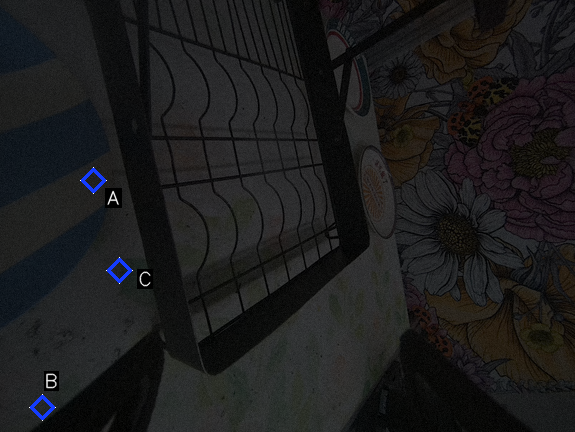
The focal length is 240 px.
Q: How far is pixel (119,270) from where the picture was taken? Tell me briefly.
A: Seen from the camera, pixel (119,270) lies at a depth of 0.183 m.
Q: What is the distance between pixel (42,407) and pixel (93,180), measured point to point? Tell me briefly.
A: The direct distance between pixel (42,407) and pixel (93,180) works out to 0.133 m.
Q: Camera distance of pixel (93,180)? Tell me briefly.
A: Along the camera's viewing axis, pixel (93,180) is 0.170 m out.
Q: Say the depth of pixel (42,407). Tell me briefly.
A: From where the picture was taken, pixel (42,407) is about 0.146 m away.
